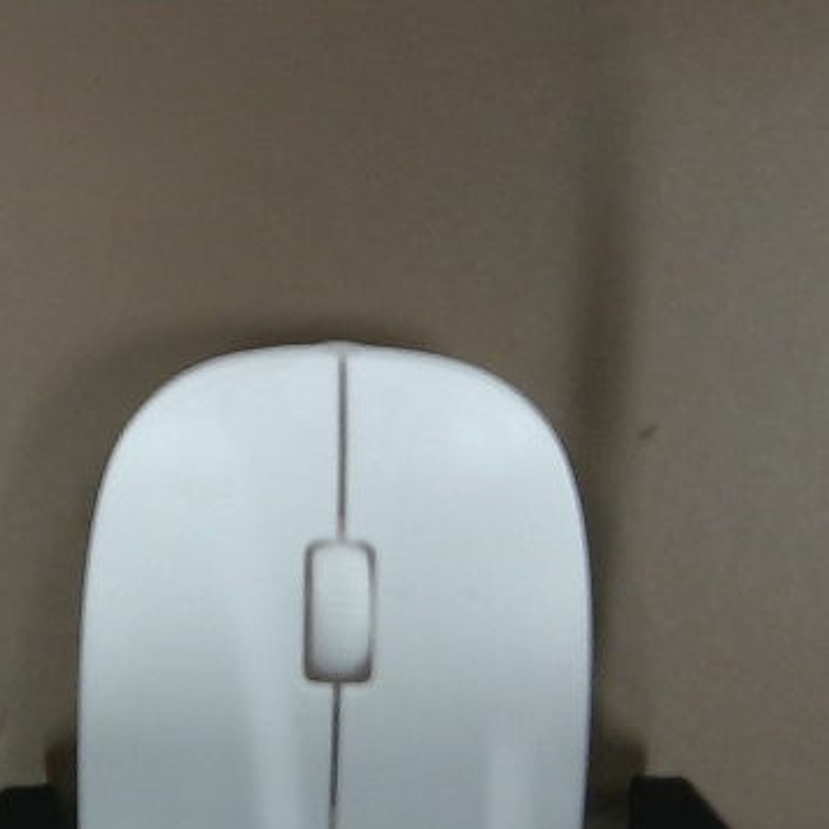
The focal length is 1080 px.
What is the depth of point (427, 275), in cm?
13.1
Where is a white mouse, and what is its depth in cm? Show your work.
Pixel: (334, 720)
Edge pixels: (82, 665), (587, 665)
Apparent span = 587 - 82 = 505 px
Real span ~ 5.8 cm
Depth = focal length * real span / apparent span = 1080 * 5.8 / 505 = 12.4 cm
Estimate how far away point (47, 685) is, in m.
0.147
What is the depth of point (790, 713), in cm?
14.7
